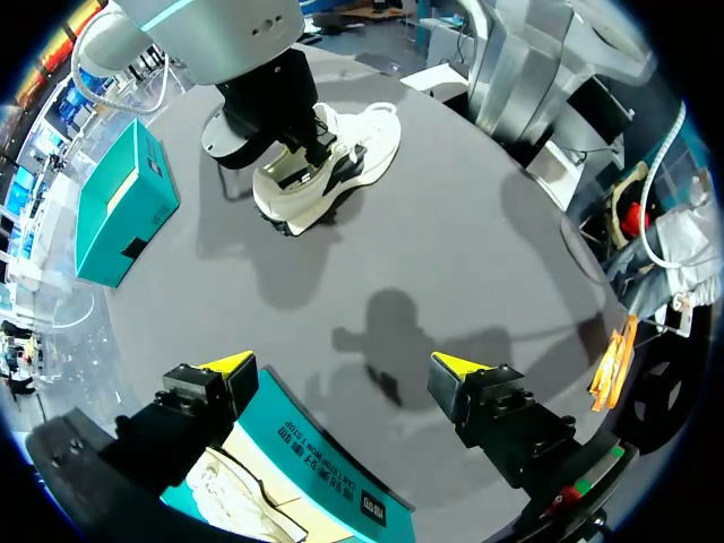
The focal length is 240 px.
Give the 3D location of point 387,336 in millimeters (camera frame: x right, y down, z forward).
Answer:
(46, 93, 330)

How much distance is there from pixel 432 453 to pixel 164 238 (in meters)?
0.66

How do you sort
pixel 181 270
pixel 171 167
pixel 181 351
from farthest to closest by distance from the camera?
pixel 171 167 → pixel 181 270 → pixel 181 351

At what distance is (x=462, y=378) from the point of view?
0.244ft

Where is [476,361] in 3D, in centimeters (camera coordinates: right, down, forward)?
(18.4, 13.7, 31.0)

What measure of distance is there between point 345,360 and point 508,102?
80.7 centimetres

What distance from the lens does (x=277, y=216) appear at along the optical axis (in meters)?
0.32

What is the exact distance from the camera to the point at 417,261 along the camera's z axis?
352 mm

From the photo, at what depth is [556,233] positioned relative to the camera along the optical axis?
0.35 meters

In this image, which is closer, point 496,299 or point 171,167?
point 496,299

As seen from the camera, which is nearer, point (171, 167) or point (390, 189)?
point (390, 189)

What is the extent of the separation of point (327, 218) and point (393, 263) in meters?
0.13

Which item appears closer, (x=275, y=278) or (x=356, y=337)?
(x=356, y=337)

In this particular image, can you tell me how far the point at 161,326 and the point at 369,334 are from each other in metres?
0.41

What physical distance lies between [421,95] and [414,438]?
690 mm

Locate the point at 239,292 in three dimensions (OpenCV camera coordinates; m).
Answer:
(-0.189, 0.035, 0.359)

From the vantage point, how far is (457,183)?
1.245 ft

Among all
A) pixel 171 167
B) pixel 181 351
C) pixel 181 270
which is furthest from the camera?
pixel 171 167

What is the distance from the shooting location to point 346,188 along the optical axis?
375 mm

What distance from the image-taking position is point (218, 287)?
36.3 cm

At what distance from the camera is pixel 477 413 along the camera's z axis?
6.0cm

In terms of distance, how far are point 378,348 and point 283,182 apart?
0.953ft

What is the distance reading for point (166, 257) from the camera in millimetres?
387
